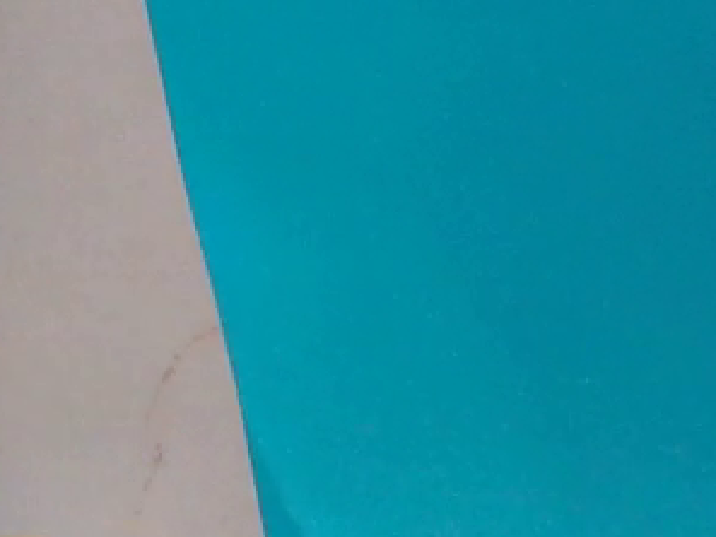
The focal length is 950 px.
Checking: how far is the sheet at (702, 203) from my camera right now, in millimeters? Answer: 128 mm
Give the depth of the spot at (85, 280) relative to the camera. Use millimeters. Answer: 218 mm
how far between the spot at (184, 249) and the sheet at (702, 203)
Use millimeters. Answer: 107 mm
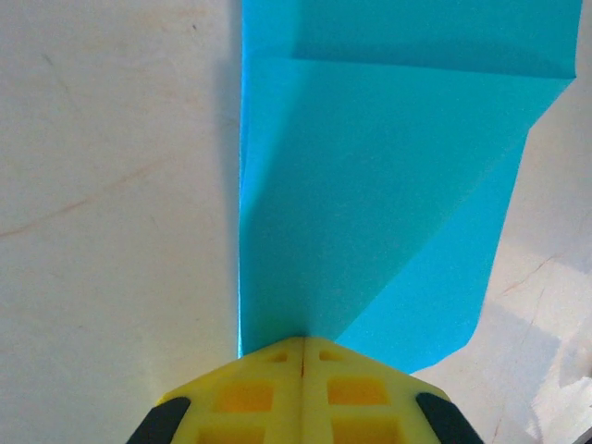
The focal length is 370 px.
Checking: how far is the paper at (370, 185) from my camera right now, in millimeters? Answer: 83 mm
Give the depth of the spot at (302, 207) relative to the camera. Use millimeters. Answer: 76 mm
how far between the paper at (370, 185) and the spot at (240, 355)
Use millimeters. Answer: 49 mm
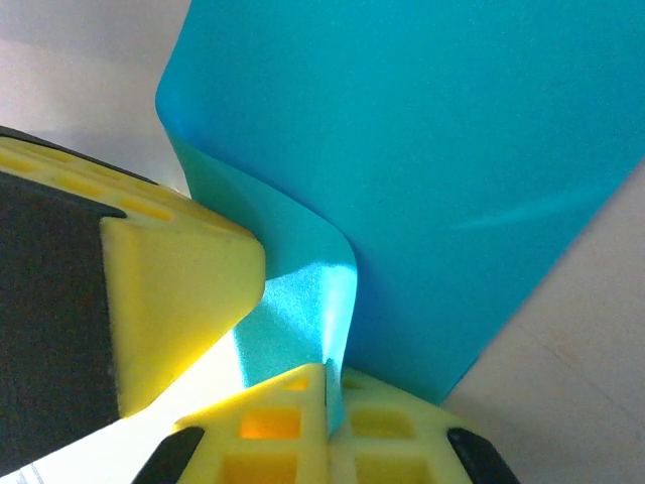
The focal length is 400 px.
Checking: how far is the paper at (453, 151) from my camera right now, in millimeters? Answer: 70 mm
Give the depth of the spot at (277, 338) relative to the camera. Use millimeters. Answer: 99 mm
how far between the paper at (453, 151) and the spot at (524, 128)
Use millimeters. Answer: 12 mm
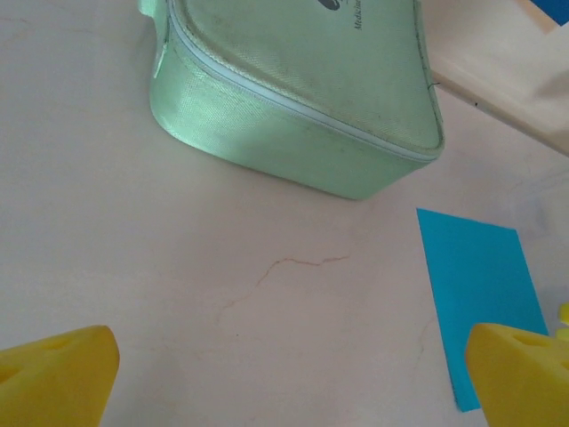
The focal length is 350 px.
Checking: how far is the green box at (293, 89) from my camera right now, in millimeters? Answer: 214 mm
Give the depth of the spot at (462, 31) relative to the camera. Use millimeters. Answer: 448 mm
how far between the green box at (293, 89) and the spot at (125, 108)
Use millimeters. Answer: 125 mm
